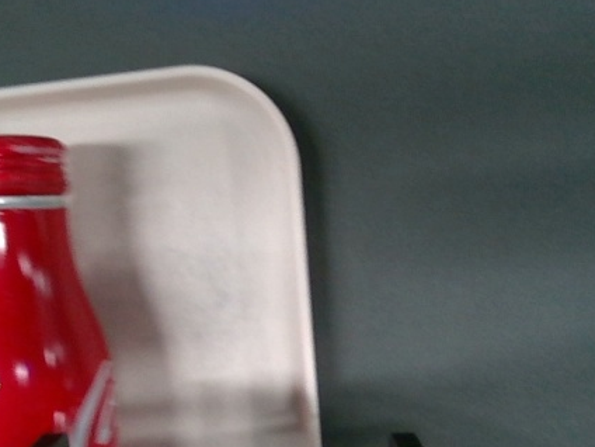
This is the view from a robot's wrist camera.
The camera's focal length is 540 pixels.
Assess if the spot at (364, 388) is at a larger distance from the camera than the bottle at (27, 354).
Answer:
Yes.
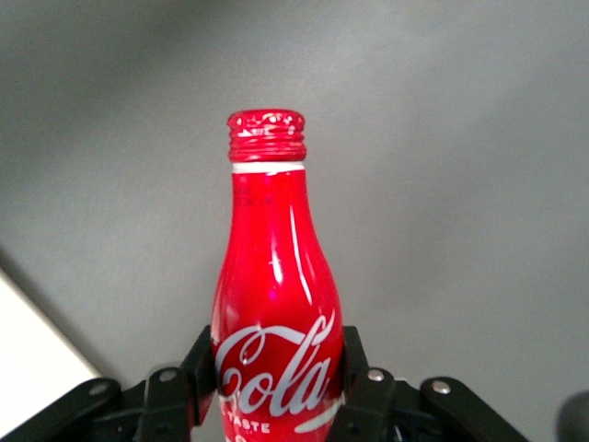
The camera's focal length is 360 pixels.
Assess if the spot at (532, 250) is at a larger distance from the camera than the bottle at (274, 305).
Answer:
Yes.
